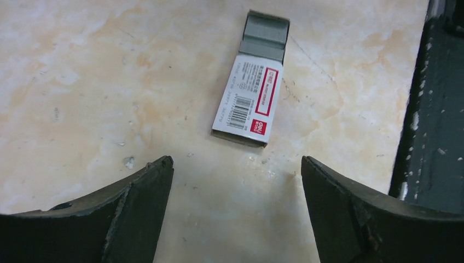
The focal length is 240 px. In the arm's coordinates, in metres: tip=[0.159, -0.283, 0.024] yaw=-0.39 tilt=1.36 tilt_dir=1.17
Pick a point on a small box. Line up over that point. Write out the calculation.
Small box: pixel (242, 124)
Where the gripper would land: (234, 168)
Gap right in the picture ~ 0.004 m
Gap up in the picture ~ 0.027 m
Picture right, in the arm's axes = (cos(yaw), sin(yaw)) = (cos(-0.39), sin(-0.39)) = (0.925, -0.380)
Picture up, in the arm's axes = (-sin(yaw), cos(yaw)) = (0.380, 0.925)
Move = gap right * picture right + gap up * picture up = 0.004 * (0.925, -0.380) + 0.027 * (0.380, 0.925) = (0.014, 0.023) m
Goal = tip + move = (0.159, -0.283) + (0.014, 0.023) = (0.173, -0.260) m
Length of the move = sqrt(0.014**2 + 0.023**2) = 0.027 m
Lined up before the move (within 0.02 m)? 0.027 >= 0.02, so no
